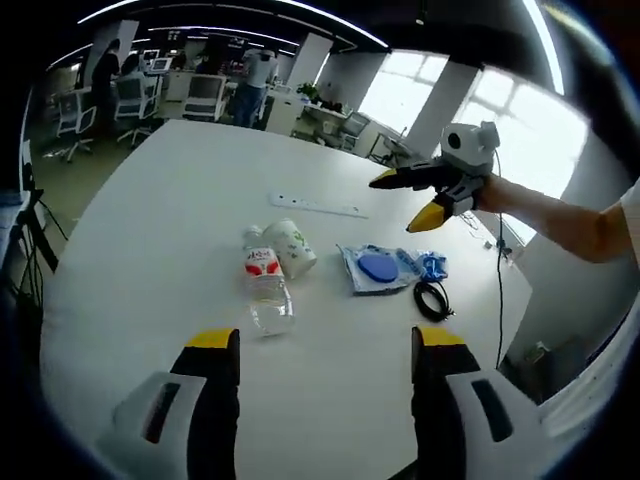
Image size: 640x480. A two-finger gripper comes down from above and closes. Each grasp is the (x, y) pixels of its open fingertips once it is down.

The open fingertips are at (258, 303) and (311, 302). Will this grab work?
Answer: No

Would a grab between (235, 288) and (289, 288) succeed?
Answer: Yes

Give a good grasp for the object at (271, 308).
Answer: [[232, 270], [290, 282]]

